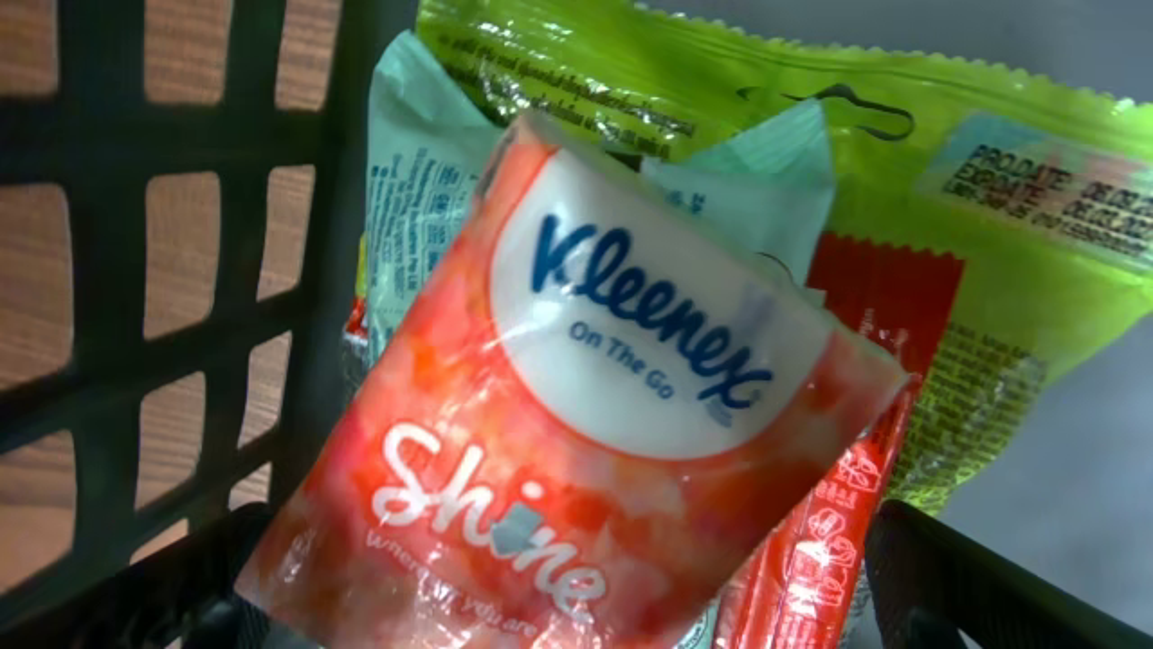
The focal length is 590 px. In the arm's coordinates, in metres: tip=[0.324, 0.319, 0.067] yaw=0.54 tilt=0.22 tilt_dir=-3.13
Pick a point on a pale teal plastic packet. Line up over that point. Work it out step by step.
Pale teal plastic packet: pixel (753, 182)
Where the gripper would land: (572, 532)
Gap right in the picture: about 0.023 m
Gap up in the picture: about 0.055 m
Picture right, in the arm's axes = (cos(yaw), sin(yaw)) = (cos(0.54), sin(0.54)) = (0.858, 0.514)
Picture up, in the arm's axes = (-sin(yaw), cos(yaw)) = (-0.514, 0.858)
Move = gap right * picture right + gap up * picture up = 0.023 * (0.858, 0.514) + 0.055 * (-0.514, 0.858) = (-0.009, 0.059) m
New position = tip + move = (0.324, 0.319) + (-0.009, 0.059) = (0.315, 0.378) m
Distance to move = sqrt((-0.009)^2 + 0.059^2) = 0.060 m
Lined up before the move (within 0.02 m)? 0.060 >= 0.02, so no
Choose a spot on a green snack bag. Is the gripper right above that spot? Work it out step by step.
Green snack bag: pixel (995, 161)
Where the gripper would land: (572, 532)
Gap right in the picture: about 0.063 m
Gap up in the picture: about 0.058 m
Picture right, in the arm's axes = (cos(yaw), sin(yaw)) = (cos(0.54), sin(0.54)) = (0.858, 0.514)
Picture up, in the arm's axes = (-sin(yaw), cos(yaw)) = (-0.514, 0.858)
Move = gap right * picture right + gap up * picture up = 0.063 * (0.858, 0.514) + 0.058 * (-0.514, 0.858) = (0.024, 0.082) m
New position = tip + move = (0.324, 0.319) + (0.024, 0.082) = (0.348, 0.401) m
Distance to move = sqrt(0.024^2 + 0.082^2) = 0.085 m
Lined up (within 0.02 m)? 0.085 >= 0.02, so no
